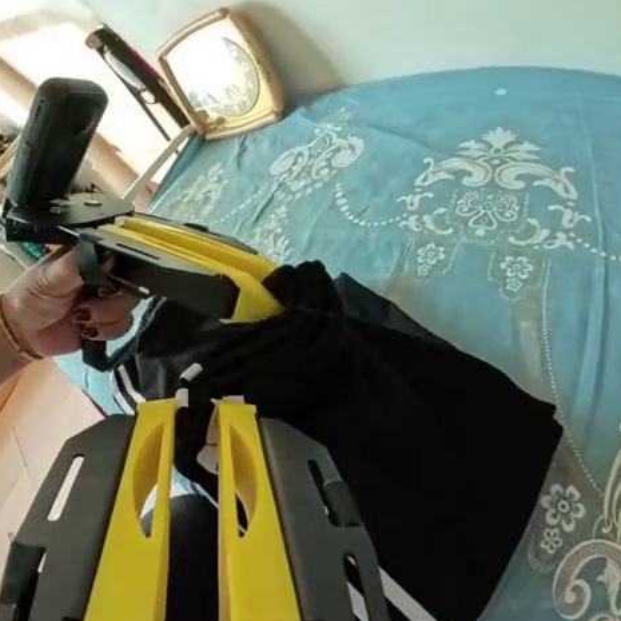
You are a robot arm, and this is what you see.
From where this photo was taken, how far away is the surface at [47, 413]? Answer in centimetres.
240 cm
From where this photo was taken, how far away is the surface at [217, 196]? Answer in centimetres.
122 cm
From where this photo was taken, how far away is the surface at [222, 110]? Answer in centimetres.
149 cm
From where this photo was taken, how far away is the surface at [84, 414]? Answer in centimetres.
209 cm
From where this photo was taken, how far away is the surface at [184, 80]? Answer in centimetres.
142 cm
